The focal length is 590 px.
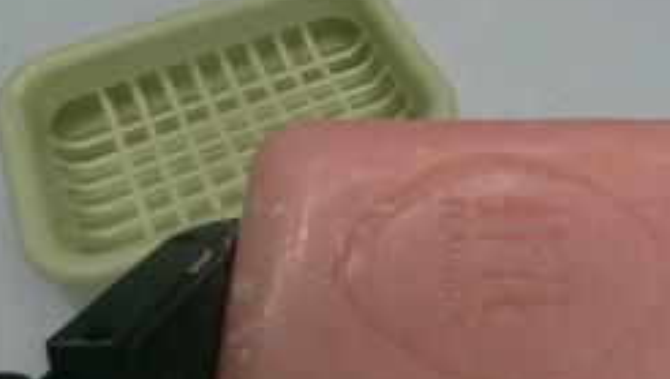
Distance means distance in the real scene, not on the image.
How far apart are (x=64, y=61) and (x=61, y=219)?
5.5 centimetres

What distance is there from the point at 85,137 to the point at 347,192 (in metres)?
0.143

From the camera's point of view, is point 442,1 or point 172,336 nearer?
point 172,336

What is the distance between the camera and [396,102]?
0.632 feet

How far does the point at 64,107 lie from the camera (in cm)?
19.9

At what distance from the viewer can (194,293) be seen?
7.7 centimetres

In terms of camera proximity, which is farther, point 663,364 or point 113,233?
point 113,233

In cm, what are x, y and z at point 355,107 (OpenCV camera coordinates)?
(0.8, -2.7, 20.1)

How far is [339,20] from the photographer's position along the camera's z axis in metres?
0.211

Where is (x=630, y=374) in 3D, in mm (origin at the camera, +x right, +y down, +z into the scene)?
(35, 22, 64)

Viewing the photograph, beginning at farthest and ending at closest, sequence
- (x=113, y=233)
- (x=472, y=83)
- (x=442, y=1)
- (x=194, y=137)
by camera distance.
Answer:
(x=442, y=1)
(x=472, y=83)
(x=194, y=137)
(x=113, y=233)

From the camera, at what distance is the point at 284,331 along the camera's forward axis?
7.3cm

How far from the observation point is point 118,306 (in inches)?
2.83

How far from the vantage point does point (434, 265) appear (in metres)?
0.073

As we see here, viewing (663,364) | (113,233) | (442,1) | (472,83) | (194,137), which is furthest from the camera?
(442,1)

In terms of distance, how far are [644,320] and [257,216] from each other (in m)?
0.052

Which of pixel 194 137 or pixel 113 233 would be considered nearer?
pixel 113 233

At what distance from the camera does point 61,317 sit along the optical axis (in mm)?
182

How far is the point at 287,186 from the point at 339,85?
0.127 m

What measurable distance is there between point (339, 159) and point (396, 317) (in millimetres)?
24

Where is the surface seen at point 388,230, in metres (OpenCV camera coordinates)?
(0.007, 0.005, 0.077)

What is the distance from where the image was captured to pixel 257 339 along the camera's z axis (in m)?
0.074

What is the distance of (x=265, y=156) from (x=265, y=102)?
0.115 metres
